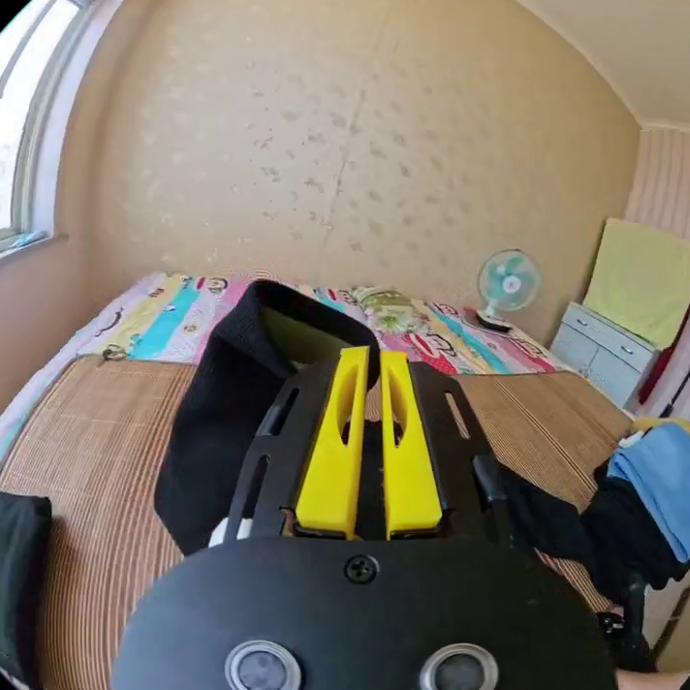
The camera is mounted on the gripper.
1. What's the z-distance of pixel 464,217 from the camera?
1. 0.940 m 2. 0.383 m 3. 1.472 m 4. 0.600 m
3
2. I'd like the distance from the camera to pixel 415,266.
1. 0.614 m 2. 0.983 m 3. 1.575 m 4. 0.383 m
3
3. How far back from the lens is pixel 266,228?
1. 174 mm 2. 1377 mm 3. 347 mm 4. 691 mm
2
